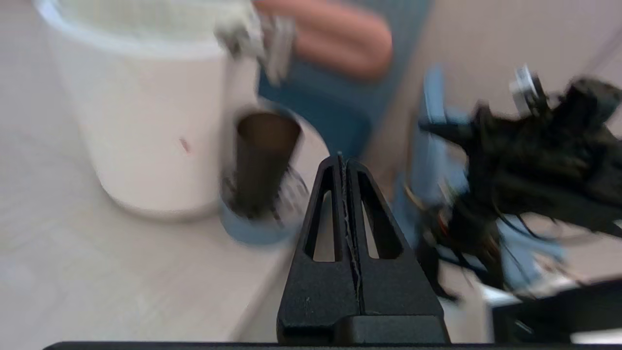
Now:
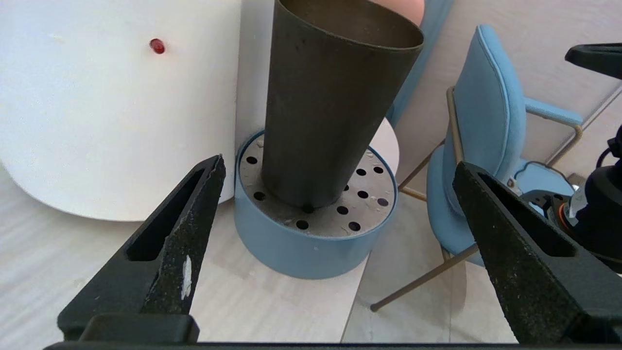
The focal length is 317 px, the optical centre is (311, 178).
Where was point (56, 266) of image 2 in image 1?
[128, 238]
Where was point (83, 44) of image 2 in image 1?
[154, 145]
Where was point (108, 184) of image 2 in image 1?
[155, 198]
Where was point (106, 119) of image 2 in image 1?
[159, 171]
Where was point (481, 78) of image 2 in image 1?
[420, 110]
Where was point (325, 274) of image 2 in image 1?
[265, 247]
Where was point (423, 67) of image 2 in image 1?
[392, 89]
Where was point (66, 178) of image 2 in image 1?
[136, 195]
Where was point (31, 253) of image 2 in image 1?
[115, 231]
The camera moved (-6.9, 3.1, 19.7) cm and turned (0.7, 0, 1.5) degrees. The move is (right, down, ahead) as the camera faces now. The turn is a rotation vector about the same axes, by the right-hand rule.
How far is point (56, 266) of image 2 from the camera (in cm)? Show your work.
Match in image 1: (128, 238)
Lens distortion: small
With the camera's turn undone = (128, 238) rotated by (-0.7, 0, -1.5) degrees = (129, 247)
Parallax in x = 129 − 56 = 73 px
Pixels from centre = 129 − 311 = -182 px
Depth = (focal length × move right − pixels from centre × move ahead) / parallax = (317 × (-6.9) − (-182) × 19.7) / 73 = (-2187.3 − (-3585.4)) / 73 = 1398.1 / 73 = 19.2 cm
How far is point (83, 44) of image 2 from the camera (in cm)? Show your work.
Match in image 1: (154, 145)
Lens distortion: small
With the camera's turn undone = (154, 145) rotated by (-0.7, 0, -1.5) degrees = (153, 153)
Parallax in y = 153 − 44 = 109 px
Pixels from centre = 153 − 178 = -25 px
Depth = (focal length × move down − pixels from centre × move ahead) / parallax = (317 × 3.1 − (-25) × 19.7) / 109 = (982.7 − (-492.5)) / 109 = 1475.2 / 109 = 13.5 cm
